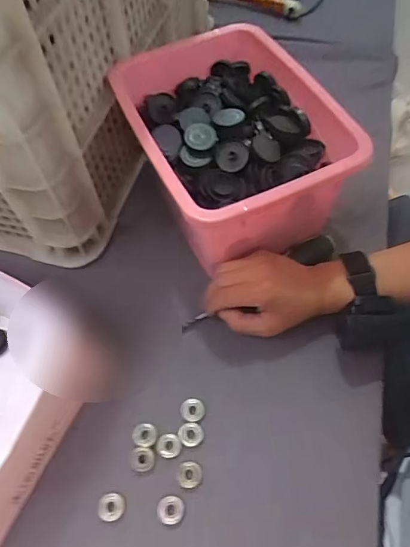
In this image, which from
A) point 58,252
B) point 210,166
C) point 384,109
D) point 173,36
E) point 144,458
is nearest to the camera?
point 144,458

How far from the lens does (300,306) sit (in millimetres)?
409

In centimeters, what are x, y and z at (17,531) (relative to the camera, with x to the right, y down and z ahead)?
(-15.8, 21.7, 35.4)

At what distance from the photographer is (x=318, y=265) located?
1.464 ft

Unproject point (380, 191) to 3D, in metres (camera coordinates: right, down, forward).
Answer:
(0.218, -0.102, 0.524)

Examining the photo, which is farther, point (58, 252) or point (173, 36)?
point (173, 36)

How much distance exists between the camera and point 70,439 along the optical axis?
0.391 meters

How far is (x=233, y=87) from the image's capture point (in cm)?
46.1

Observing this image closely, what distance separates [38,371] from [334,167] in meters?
0.341

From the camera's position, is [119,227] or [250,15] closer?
[119,227]

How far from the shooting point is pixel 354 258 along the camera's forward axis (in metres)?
0.431

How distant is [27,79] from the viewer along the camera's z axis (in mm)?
344

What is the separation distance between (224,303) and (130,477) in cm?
17.9

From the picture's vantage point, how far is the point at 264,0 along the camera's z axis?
2.192ft

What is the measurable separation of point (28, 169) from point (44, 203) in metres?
0.050

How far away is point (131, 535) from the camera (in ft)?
1.161

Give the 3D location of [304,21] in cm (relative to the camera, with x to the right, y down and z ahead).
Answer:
(16.2, -40.8, 68.3)

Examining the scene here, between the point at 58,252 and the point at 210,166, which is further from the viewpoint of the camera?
the point at 58,252

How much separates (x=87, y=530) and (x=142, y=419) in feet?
0.326

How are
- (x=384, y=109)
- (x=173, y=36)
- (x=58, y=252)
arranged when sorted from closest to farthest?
1. (x=58, y=252)
2. (x=384, y=109)
3. (x=173, y=36)

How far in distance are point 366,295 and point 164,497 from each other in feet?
0.849

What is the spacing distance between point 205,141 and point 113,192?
0.540ft

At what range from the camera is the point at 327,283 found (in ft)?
1.376
